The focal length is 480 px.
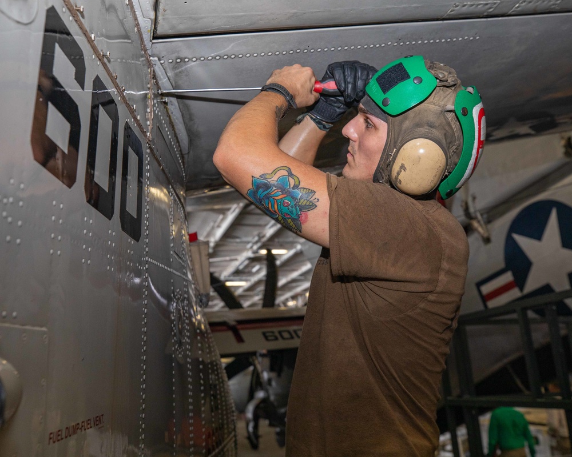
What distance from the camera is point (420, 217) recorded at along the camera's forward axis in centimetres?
139

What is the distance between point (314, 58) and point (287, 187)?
3.74 feet

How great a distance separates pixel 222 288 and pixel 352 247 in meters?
7.27

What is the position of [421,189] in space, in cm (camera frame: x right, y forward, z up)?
(44, 156, 13)

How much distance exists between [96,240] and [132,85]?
0.72m

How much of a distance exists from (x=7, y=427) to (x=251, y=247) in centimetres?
1449

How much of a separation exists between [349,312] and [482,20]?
1.56 meters

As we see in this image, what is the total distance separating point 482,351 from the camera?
22.6ft

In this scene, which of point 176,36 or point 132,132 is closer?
point 132,132

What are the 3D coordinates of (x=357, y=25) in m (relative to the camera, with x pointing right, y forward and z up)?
(0.31, 2.10, 0.89)

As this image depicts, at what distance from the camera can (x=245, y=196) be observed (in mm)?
1485

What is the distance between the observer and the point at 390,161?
1.63 metres

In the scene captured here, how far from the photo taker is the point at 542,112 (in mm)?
3242

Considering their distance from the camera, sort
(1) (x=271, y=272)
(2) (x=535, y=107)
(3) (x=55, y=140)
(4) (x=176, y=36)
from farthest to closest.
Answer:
(1) (x=271, y=272) > (2) (x=535, y=107) > (4) (x=176, y=36) > (3) (x=55, y=140)

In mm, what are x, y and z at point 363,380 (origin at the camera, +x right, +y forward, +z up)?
(238, 1470, -468)

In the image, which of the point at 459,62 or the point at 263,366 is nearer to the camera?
the point at 459,62

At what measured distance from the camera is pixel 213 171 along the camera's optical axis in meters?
3.63

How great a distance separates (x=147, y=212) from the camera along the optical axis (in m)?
1.83

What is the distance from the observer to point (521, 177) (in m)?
6.35

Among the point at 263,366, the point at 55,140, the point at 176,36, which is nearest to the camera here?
the point at 55,140

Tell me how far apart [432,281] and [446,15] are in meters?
1.35

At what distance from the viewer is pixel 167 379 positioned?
194 cm

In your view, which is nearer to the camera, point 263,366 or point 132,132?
point 132,132
